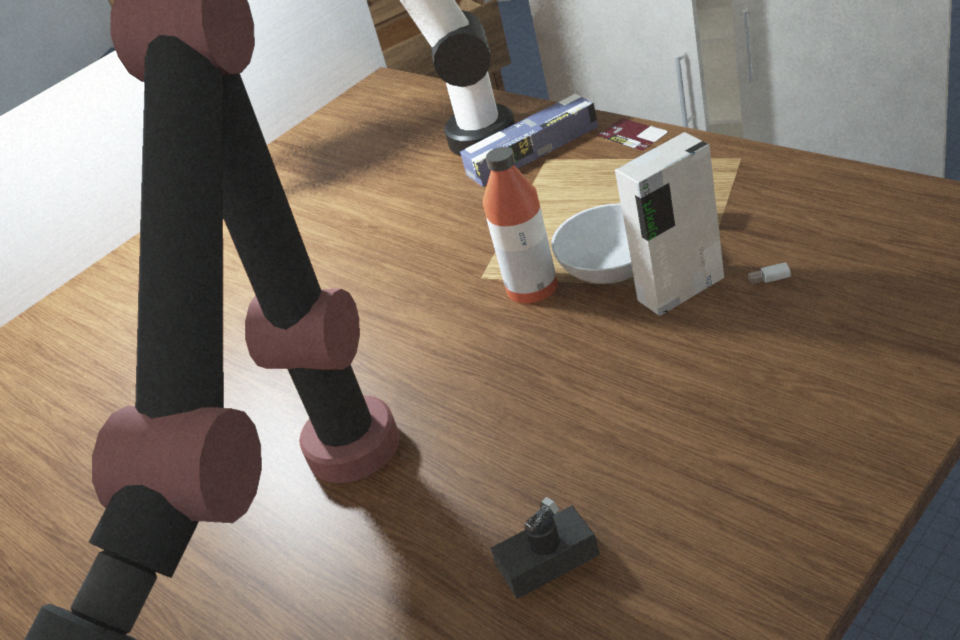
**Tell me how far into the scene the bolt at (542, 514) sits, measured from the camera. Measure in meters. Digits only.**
0.94

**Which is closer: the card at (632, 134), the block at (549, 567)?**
block

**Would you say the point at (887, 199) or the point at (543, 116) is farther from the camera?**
point at (543, 116)

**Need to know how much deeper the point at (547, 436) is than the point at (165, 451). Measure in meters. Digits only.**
0.40

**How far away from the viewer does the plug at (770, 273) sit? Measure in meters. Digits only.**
1.20

